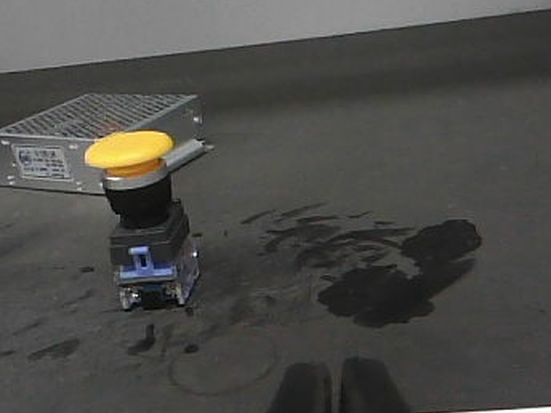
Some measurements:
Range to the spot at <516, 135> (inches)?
about 20.3 in
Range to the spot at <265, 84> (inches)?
about 29.6 in
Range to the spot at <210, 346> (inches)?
about 13.1 in
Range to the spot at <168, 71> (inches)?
about 34.2 in
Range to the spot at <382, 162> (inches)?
about 20.0 in
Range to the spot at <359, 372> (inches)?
about 4.4 in
